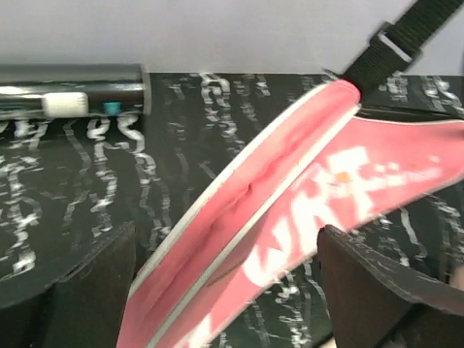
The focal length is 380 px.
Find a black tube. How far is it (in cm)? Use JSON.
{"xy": [25, 94], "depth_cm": 42.3}
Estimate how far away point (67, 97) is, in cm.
43.7
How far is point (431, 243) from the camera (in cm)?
55.4
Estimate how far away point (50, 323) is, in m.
0.079
